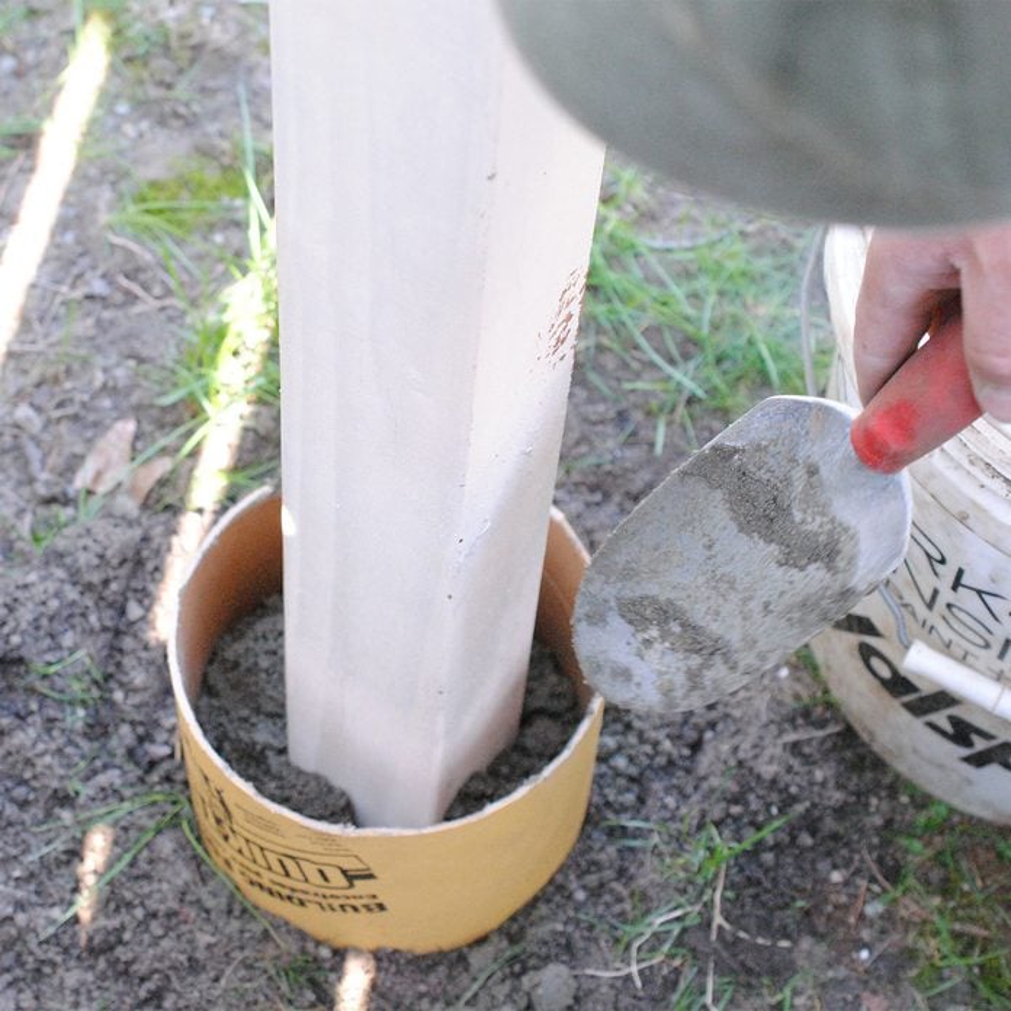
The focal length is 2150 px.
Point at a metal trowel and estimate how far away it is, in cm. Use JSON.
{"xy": [763, 538], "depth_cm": 92.5}
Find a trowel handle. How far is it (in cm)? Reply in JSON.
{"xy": [918, 404], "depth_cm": 84.5}
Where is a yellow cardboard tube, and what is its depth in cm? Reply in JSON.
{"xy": [374, 860], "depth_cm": 97.8}
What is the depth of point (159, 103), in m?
1.393
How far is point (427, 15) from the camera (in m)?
0.717
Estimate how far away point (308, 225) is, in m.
0.797
